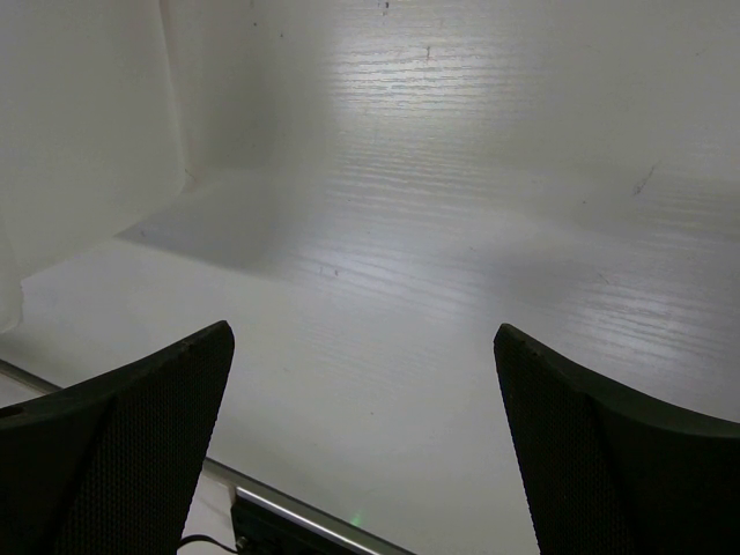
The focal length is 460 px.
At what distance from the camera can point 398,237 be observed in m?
0.231

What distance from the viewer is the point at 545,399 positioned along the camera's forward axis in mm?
102

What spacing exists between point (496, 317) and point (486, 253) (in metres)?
0.033

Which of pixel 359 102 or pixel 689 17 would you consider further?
pixel 359 102

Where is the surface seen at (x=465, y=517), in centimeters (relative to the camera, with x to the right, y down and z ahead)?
(5.3, 15.1, 28.0)

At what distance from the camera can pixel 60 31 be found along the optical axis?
0.627 ft

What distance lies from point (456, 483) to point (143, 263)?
0.873ft

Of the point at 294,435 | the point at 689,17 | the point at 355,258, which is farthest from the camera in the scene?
the point at 294,435

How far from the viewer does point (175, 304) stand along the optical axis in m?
0.335

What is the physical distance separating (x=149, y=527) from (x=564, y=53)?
198 millimetres

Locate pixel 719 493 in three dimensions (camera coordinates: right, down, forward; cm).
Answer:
(4.0, 2.6, 5.4)

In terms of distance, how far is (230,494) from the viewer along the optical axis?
384 mm

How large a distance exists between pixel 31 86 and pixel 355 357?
0.201m

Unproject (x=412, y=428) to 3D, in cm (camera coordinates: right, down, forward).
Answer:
(1.9, 9.3, 27.3)

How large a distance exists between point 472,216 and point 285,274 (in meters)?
0.122

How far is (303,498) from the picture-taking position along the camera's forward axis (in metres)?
0.350

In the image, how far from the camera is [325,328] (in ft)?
0.905

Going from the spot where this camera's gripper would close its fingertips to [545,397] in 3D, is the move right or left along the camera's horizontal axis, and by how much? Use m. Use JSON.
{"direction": "right", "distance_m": 0.043}

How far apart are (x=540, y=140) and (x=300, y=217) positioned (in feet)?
0.436

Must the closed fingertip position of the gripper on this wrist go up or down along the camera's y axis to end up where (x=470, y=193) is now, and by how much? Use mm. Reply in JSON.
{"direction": "up", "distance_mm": 56}

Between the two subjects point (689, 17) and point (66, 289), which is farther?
point (66, 289)

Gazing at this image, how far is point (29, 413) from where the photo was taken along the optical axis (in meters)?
0.075

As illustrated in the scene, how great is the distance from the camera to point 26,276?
0.607ft

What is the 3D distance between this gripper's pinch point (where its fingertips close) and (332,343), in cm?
13.3

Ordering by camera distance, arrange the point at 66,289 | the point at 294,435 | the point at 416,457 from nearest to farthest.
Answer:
the point at 416,457 → the point at 294,435 → the point at 66,289

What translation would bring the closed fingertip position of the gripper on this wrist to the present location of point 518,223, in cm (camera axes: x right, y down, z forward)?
(6.7, -4.2, 5.3)

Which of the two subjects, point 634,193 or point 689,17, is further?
point 634,193
